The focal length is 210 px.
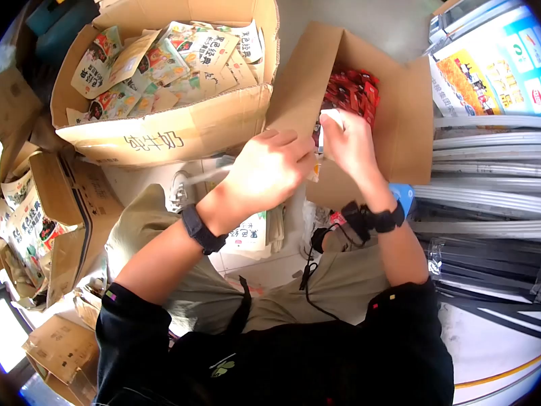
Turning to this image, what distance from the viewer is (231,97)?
0.343 metres

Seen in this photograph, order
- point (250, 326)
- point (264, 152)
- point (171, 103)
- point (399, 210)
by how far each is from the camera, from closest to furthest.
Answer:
point (264, 152) → point (399, 210) → point (250, 326) → point (171, 103)

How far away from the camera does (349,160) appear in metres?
0.267

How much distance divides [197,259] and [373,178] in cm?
25.6

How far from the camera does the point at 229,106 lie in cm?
37.3

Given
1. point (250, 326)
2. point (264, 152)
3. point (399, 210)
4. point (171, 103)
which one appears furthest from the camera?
point (171, 103)

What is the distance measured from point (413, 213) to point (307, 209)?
2.135 feet

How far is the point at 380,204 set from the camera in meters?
0.268

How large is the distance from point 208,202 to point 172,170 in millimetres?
629

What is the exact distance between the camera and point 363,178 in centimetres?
26.7

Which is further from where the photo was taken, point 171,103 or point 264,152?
point 171,103

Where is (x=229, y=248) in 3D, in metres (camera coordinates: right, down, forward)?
(-0.153, 0.172, 0.757)

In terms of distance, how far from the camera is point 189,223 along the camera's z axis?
0.727 feet

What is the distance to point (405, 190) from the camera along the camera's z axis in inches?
29.85

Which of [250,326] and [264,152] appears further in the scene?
[250,326]

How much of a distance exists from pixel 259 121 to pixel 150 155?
29.8cm

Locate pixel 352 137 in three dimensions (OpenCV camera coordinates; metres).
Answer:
(0.114, -0.092, 0.263)

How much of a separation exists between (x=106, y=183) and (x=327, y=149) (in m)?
0.824

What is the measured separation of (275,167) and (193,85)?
489 mm

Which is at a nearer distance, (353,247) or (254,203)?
(254,203)

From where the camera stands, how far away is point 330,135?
28.1 cm

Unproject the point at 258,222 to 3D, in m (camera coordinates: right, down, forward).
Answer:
(-0.044, 0.069, 0.729)

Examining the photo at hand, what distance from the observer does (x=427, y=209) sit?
3.003ft
